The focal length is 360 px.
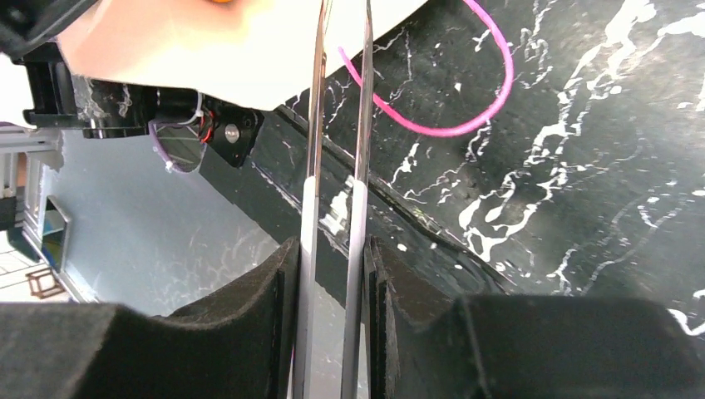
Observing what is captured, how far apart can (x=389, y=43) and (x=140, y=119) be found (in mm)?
223

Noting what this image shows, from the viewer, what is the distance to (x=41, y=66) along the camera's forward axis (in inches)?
10.72

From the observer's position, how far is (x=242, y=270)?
429 mm

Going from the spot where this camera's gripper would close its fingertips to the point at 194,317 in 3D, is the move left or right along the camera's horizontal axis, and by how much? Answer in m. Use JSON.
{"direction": "left", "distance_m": 0.021}

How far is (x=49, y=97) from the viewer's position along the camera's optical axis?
0.279 m

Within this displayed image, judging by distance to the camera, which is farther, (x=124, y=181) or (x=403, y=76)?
(x=124, y=181)

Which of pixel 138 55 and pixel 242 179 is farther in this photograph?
pixel 242 179

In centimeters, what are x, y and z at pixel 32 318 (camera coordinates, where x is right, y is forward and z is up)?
(-2.9, 3.3, -1.1)

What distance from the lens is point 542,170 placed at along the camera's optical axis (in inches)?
9.93

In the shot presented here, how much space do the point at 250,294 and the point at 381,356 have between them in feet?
0.112

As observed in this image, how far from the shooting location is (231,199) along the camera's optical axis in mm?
412

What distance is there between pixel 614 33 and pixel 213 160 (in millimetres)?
380

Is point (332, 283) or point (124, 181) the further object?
point (124, 181)

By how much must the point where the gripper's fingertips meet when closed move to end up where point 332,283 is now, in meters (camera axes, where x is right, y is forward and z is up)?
(-0.013, 0.215, -0.063)

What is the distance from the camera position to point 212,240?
445 millimetres

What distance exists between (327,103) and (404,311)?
0.921 ft

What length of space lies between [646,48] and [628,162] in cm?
6.8

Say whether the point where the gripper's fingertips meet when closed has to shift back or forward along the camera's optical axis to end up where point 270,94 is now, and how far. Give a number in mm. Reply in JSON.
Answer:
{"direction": "forward", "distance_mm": 83}

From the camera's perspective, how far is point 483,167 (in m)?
0.271

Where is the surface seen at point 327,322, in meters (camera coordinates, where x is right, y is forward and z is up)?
(-0.027, 0.379, -0.125)

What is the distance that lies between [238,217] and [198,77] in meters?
0.235

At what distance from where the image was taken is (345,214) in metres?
0.342

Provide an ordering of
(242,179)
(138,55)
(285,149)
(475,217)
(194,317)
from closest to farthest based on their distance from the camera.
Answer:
1. (194,317)
2. (138,55)
3. (475,217)
4. (285,149)
5. (242,179)

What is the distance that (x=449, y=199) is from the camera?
11.37 inches

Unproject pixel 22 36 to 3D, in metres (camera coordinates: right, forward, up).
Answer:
(-0.125, 0.136, 0.063)

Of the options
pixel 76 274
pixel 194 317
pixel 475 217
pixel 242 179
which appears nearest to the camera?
pixel 194 317

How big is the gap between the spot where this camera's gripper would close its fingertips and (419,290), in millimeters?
67
